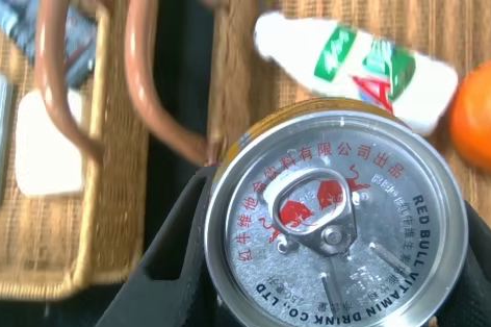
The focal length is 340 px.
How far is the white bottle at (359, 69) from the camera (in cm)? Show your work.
Actual span ≈ 14.8 cm
Opposite edges: (254, 29), (449, 104)
Apparent span = √((449 − 254)² + (104 − 29)²) = 209 px
Depth = focal length × actual span ÷ apparent span = 340 × 14.8 ÷ 209 = 24.1 cm
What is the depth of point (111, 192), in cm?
24.5
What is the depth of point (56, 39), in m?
0.176
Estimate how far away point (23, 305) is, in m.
0.301
